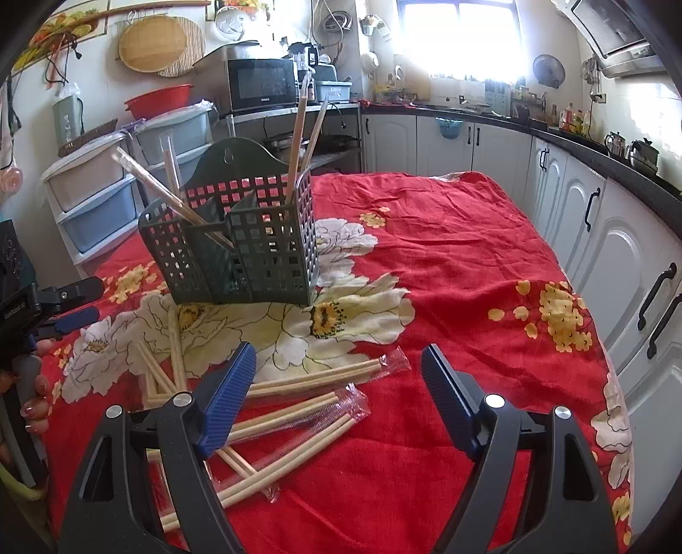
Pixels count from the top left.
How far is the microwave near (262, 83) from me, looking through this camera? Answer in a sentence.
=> Measured from the camera, the microwave near (262, 83) is 91.7 cm away.
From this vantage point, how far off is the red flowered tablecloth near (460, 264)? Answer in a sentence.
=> The distance from the camera to the red flowered tablecloth near (460, 264) is 27.3 cm.
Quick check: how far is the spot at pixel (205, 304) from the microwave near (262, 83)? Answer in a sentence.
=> A straight line from the spot at pixel (205, 304) to the microwave near (262, 83) would be 115.9 cm long.
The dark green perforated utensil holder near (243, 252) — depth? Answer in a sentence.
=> The dark green perforated utensil holder near (243, 252) has a depth from the camera of 22.3 cm.
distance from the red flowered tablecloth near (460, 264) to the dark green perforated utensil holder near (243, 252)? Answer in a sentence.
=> As the crow flies, the red flowered tablecloth near (460, 264) to the dark green perforated utensil holder near (243, 252) is 22.9 cm.
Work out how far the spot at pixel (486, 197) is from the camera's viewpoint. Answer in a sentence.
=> Measured from the camera, the spot at pixel (486, 197) is 42.9 cm away.
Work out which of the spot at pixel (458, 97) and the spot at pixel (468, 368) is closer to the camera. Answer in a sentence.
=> Between the spot at pixel (458, 97) and the spot at pixel (468, 368), the one that comes first in depth is the spot at pixel (468, 368).
